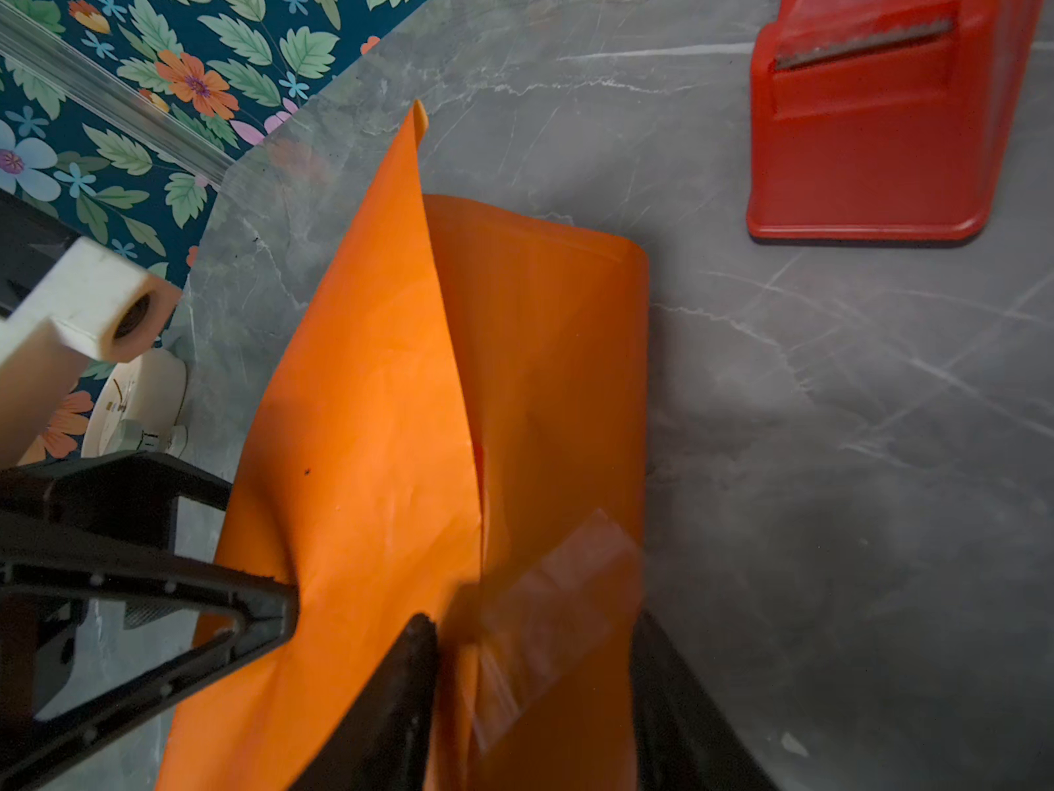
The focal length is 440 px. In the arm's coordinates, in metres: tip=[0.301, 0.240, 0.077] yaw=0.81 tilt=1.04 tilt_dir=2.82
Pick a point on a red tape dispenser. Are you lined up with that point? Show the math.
Red tape dispenser: at (887, 84)
Where the gripper would land if lowered straight down: (521, 637)
Gap right in the image ≈ 0.091 m
Gap up in the image ≈ 0.105 m
Image right, in the arm's axes = (cos(yaw), sin(yaw)) = (cos(0.81), sin(0.81)) = (0.689, 0.724)
Image up, in the arm's axes = (-sin(yaw), cos(yaw)) = (-0.724, 0.689)
Move = gap right × image right + gap up × image up = 0.091 × (0.689, 0.724) + 0.105 × (-0.724, 0.689) = (-0.013, 0.138) m
Target = tip + move = (0.301, 0.240) + (-0.013, 0.138) = (0.288, 0.378) m
Length of the move = √((-0.013)² + 0.138²) = 0.139 m
Lined up (within 0.02 m)? 0.139 ≥ 0.02, so no
